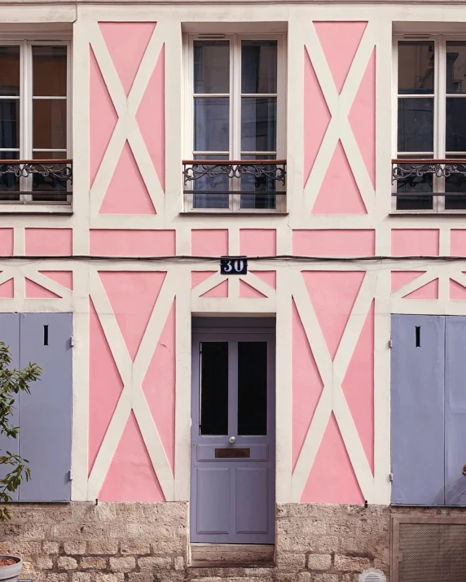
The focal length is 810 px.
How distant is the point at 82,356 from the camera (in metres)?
7.61

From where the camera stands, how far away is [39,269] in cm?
765

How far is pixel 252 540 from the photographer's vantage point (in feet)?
25.8

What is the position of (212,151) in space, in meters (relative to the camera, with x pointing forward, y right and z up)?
(7.90, -0.20, 1.36)

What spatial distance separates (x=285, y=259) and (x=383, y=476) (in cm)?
222

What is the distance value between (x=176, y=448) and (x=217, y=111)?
3.28m

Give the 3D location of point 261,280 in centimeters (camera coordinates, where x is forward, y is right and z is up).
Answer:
(763, 27, 10)

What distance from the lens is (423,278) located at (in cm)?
756

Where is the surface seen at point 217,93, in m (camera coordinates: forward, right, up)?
(7.93, -0.16, 1.95)

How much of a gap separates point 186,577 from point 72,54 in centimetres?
508

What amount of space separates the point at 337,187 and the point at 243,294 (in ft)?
4.41

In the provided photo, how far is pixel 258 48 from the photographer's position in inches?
313

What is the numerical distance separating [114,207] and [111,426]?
81.1 inches

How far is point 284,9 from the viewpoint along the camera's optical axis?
760 cm

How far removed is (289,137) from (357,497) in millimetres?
3435

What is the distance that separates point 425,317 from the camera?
7.56 m

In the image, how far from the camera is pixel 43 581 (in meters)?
7.57

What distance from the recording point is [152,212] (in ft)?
25.1
